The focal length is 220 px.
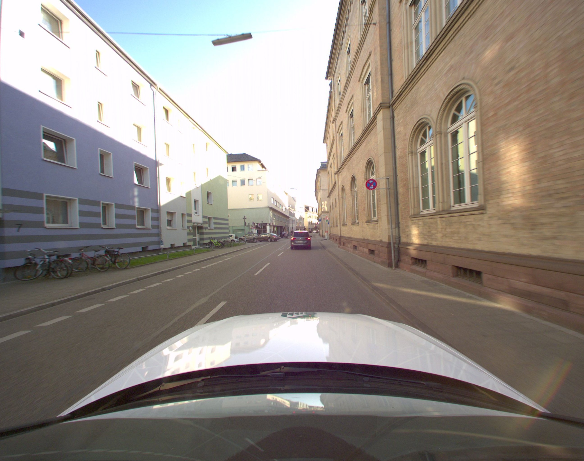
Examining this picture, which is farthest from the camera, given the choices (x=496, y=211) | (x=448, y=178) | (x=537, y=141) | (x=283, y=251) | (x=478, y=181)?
(x=283, y=251)

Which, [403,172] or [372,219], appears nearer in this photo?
[403,172]

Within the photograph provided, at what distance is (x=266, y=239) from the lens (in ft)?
115

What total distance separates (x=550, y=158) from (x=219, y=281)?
7513 mm

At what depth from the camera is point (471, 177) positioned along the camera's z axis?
4892mm

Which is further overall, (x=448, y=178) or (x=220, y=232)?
(x=220, y=232)

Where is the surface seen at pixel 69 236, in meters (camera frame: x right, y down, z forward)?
(-10.08, 0.31, 9.73)

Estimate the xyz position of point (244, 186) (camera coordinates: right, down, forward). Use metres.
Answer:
(-10.07, -8.22, 42.97)

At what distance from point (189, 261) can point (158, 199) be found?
6.20 meters

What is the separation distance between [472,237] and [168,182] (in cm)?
1954

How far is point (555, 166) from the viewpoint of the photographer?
3081 mm

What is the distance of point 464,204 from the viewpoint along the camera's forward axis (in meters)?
5.10

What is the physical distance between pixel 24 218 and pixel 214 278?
7.84 meters

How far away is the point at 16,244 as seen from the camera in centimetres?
797

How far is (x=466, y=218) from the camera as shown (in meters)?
4.75

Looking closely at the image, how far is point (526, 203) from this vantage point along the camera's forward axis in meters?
3.51

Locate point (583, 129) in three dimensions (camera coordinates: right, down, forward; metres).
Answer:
(3.66, -1.25, 2.78)

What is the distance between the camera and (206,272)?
871cm

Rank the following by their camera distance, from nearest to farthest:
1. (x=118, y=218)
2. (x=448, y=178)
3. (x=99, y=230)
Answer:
(x=448, y=178)
(x=99, y=230)
(x=118, y=218)

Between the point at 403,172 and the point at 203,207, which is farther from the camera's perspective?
the point at 203,207

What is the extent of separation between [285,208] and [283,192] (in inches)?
241

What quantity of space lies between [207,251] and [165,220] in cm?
382

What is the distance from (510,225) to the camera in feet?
12.4
